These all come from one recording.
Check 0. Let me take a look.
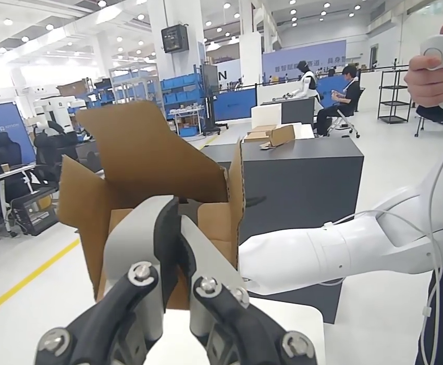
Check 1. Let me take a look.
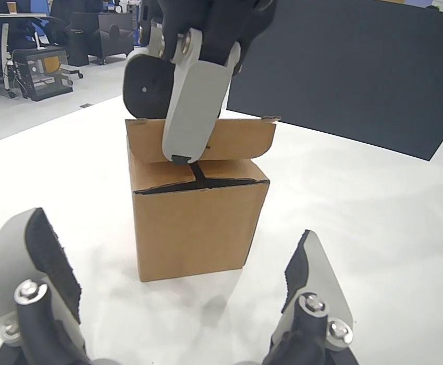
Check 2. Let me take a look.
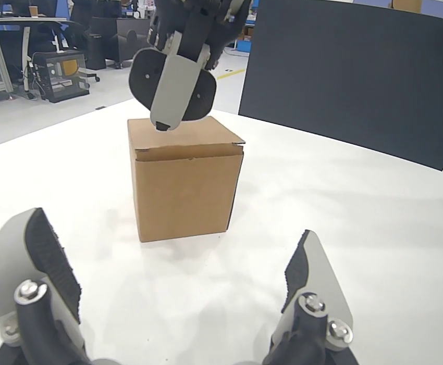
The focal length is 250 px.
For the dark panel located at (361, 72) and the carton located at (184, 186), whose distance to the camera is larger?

The dark panel

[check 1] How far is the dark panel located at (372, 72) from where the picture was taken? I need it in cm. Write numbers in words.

Eighty-eight centimetres

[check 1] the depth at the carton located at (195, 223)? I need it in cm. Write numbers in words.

Fifteen centimetres

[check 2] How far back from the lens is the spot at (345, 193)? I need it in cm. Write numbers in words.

Thirty-three centimetres

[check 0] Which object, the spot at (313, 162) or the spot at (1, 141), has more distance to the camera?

The spot at (1, 141)

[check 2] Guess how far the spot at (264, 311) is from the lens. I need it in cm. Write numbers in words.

Seventeen centimetres

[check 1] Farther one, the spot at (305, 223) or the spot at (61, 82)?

The spot at (61, 82)

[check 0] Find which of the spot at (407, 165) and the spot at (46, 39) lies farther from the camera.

The spot at (46, 39)

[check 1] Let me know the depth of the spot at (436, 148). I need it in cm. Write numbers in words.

Ninety-one centimetres

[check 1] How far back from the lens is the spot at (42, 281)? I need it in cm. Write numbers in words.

Seven centimetres

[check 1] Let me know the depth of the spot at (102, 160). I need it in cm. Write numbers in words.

Thirty-one centimetres

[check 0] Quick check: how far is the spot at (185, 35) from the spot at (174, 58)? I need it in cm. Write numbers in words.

Fifty-nine centimetres

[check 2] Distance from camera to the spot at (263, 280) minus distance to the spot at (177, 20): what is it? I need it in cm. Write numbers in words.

Six centimetres

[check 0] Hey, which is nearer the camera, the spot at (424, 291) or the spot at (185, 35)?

The spot at (424, 291)

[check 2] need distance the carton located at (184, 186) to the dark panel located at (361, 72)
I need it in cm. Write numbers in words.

Ninety-one centimetres

